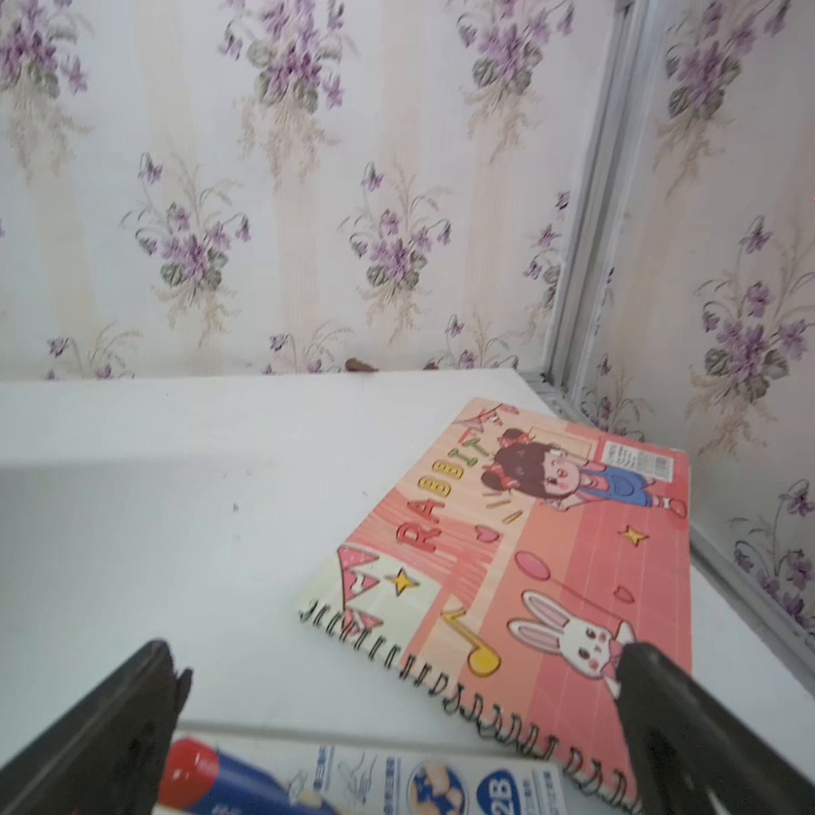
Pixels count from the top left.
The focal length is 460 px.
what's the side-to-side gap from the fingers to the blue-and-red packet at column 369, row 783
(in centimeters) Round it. 1 centimeter left.
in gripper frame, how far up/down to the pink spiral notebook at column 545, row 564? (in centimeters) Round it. Move 12 centimeters down.
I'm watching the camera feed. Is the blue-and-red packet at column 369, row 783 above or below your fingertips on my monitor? The blue-and-red packet at column 369, row 783 appears below the fingertips in the picture.
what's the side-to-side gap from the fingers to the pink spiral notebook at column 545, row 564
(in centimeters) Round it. 9 centimeters right.
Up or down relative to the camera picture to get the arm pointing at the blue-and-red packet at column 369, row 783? Down.
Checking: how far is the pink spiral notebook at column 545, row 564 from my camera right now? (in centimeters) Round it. Around 28 centimeters.
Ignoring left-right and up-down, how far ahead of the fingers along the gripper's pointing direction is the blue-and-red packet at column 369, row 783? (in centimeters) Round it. Around 3 centimeters.
